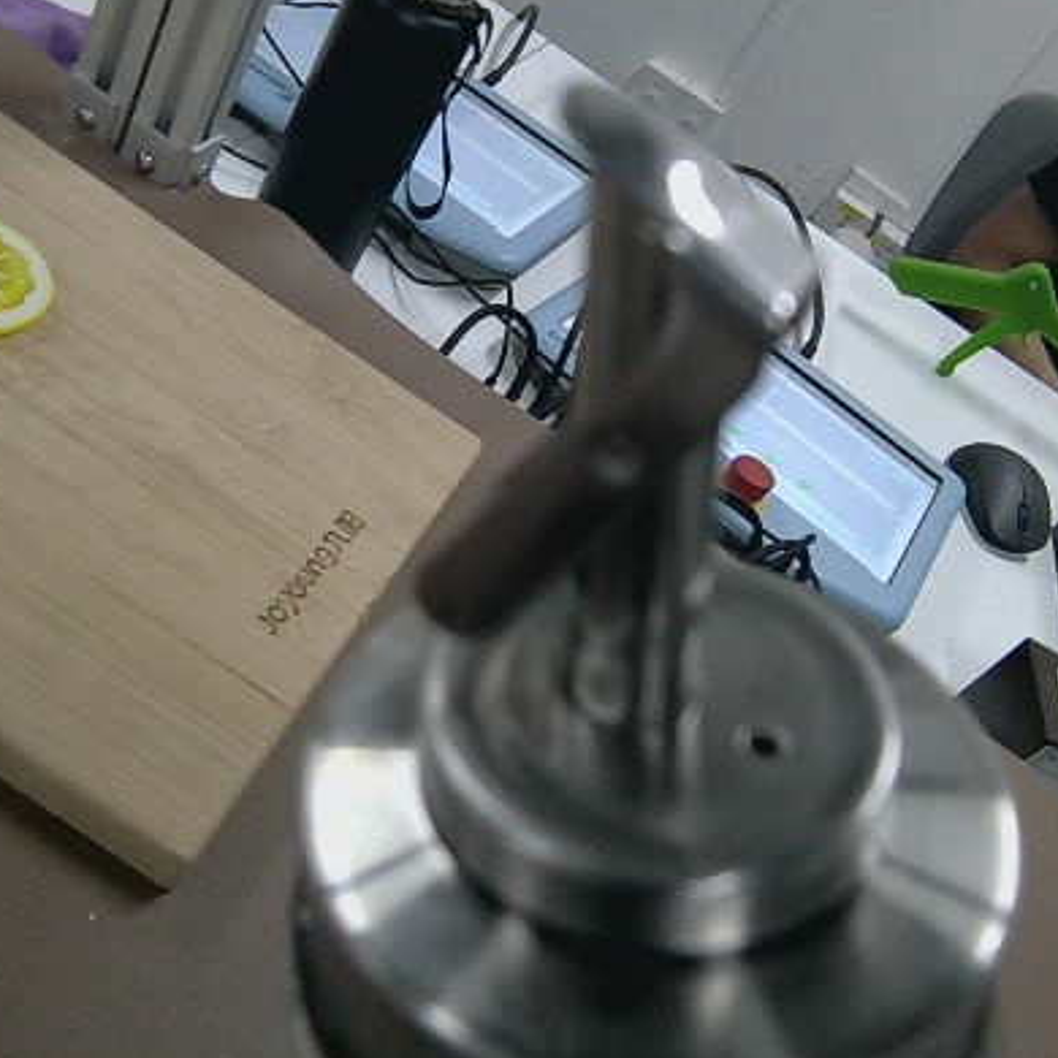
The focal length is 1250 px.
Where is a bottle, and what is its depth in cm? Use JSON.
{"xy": [410, 17], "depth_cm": 63.7}
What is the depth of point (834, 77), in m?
2.276
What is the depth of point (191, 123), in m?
0.547
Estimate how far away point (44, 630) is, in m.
0.371
